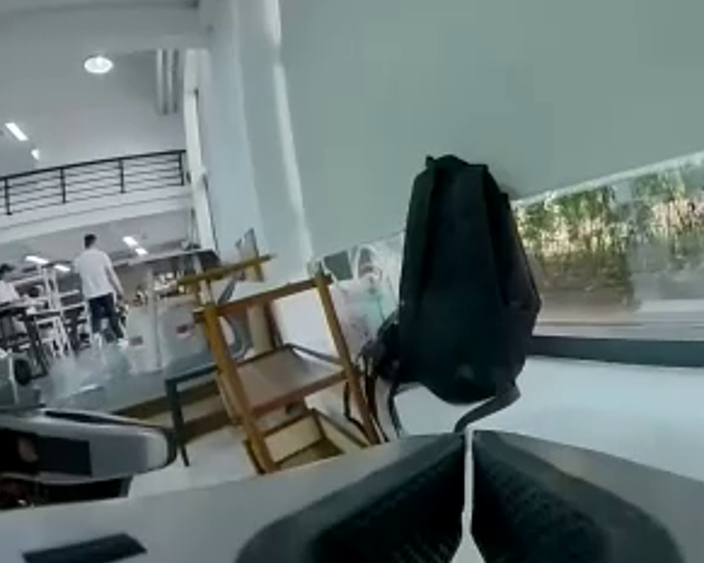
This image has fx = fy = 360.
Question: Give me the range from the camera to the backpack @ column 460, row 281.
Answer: 2.2 feet

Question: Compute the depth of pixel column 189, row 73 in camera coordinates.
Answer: 19.5 feet

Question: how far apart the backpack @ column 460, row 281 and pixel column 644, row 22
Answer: 1.8 feet

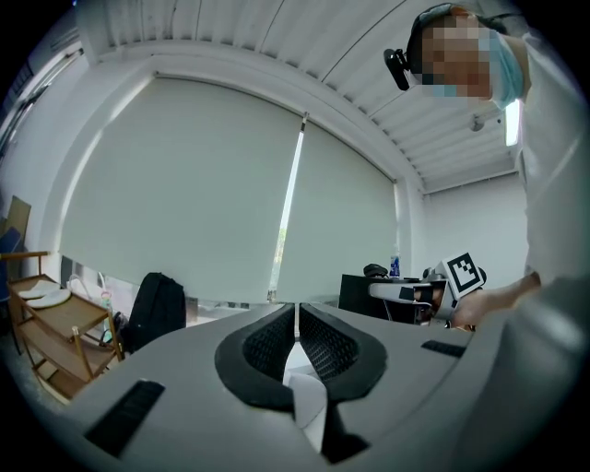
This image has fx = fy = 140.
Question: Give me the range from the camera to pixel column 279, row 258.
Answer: 3.2 feet

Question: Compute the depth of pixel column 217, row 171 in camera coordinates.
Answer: 2.7 feet

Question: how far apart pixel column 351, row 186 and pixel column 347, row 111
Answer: 3.0 feet

